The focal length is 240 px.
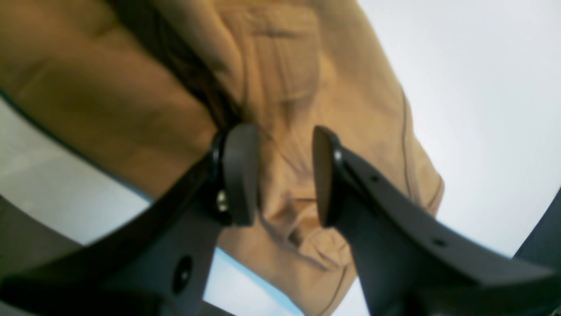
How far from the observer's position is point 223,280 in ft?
0.59

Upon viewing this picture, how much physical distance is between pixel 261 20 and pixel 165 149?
9.2cm

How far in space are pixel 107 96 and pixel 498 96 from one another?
1.186ft

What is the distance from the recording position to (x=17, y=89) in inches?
4.67

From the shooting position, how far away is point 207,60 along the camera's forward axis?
0.13 m

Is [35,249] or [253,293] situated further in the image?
[253,293]

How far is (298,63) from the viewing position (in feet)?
0.46

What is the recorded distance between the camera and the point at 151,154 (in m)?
0.14

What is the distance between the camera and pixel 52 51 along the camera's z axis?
118mm

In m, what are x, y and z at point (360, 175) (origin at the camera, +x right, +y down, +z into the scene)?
(0.026, 0.005, 0.078)

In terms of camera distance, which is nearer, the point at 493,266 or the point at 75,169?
the point at 493,266

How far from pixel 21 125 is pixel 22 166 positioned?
2.2cm

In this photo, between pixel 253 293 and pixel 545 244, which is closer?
pixel 253 293

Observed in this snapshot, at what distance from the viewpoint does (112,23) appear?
128 mm

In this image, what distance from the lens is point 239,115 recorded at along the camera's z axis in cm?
14.2

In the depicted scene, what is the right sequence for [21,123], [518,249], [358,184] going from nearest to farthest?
[358,184]
[21,123]
[518,249]

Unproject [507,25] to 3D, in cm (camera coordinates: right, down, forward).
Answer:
(22.8, -13.4, 23.7)

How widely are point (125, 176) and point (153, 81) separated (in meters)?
0.06

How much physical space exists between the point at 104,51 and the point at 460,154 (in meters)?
0.33

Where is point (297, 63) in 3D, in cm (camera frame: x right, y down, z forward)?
(1.0, -5.6, 14.1)

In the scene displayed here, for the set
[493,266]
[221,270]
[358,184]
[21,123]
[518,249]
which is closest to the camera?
[493,266]

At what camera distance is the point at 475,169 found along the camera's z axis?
0.932ft

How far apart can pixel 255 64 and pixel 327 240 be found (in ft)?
0.42
